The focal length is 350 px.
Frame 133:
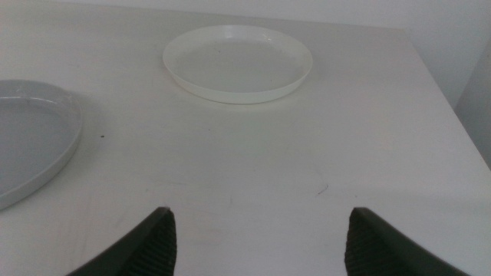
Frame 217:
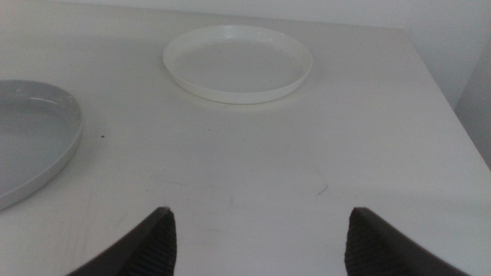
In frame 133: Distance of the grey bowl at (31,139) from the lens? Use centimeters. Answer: 33.0 cm
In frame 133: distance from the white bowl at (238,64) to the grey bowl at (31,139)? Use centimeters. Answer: 25.2 cm
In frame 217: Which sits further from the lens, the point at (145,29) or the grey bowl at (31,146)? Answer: the point at (145,29)
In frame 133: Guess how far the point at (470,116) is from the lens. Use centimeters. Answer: 61.5 cm
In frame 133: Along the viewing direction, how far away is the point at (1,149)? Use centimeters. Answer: 31.8 cm
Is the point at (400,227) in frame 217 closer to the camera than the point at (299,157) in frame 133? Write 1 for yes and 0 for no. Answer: 1
